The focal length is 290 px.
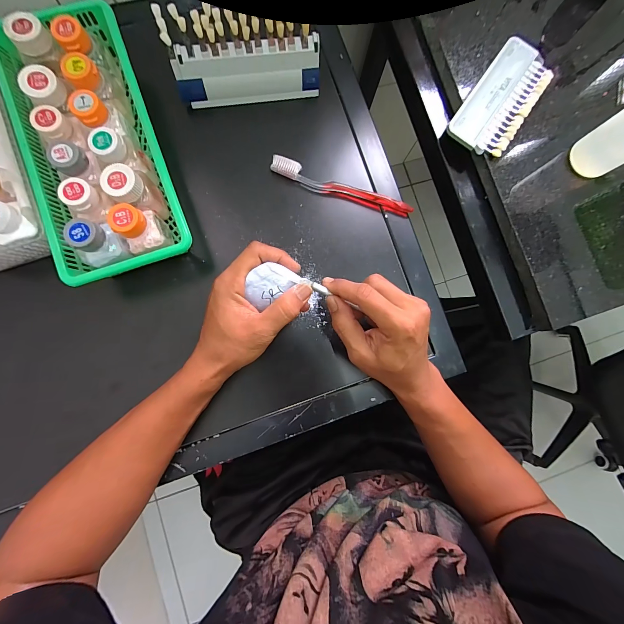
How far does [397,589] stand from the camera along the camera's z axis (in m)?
0.25

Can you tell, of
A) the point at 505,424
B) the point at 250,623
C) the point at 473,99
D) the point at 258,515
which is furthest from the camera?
the point at 505,424

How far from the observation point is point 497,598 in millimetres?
221

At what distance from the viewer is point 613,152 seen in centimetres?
29.8

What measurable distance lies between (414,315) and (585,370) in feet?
3.92

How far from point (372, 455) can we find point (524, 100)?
0.53 metres

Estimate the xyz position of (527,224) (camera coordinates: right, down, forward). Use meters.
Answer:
(0.241, -0.098, 0.324)

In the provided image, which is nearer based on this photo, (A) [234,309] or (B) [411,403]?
(A) [234,309]

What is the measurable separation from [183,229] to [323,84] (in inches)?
11.31

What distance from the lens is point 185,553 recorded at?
99.6 cm

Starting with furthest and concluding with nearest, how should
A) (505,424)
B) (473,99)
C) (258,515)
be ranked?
(505,424)
(258,515)
(473,99)

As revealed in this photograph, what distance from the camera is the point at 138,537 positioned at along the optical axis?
96.3 cm

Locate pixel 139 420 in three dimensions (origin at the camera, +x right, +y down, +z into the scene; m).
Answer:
(-0.167, 0.105, 0.280)

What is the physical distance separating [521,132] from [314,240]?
26.9cm

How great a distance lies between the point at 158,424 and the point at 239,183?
11.74 inches

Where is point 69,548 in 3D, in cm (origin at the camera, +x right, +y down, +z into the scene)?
(-21.0, 20.5, 25.1)

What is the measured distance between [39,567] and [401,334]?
367 millimetres

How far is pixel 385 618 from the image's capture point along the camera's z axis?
22.6 centimetres

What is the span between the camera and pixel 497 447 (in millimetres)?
359

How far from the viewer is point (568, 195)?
1.110 feet

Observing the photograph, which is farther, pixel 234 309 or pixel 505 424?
pixel 505 424

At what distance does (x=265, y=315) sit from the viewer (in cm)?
27.4

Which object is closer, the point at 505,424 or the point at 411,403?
the point at 411,403
